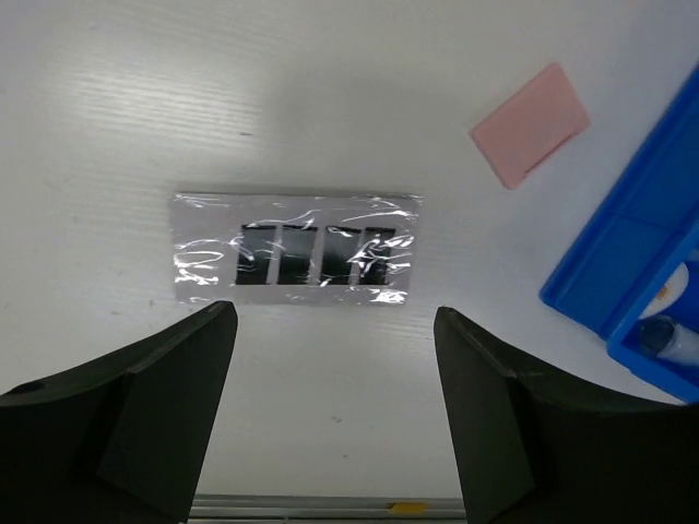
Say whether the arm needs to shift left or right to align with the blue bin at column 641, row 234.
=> Looks like right.
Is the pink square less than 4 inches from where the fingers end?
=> no
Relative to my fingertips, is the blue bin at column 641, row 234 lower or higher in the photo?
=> In the photo, the blue bin at column 641, row 234 appears higher than the fingertips.
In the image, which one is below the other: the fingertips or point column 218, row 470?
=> In the image, point column 218, row 470 is below the fingertips.
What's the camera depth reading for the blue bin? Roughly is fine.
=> Looks like 11 inches.
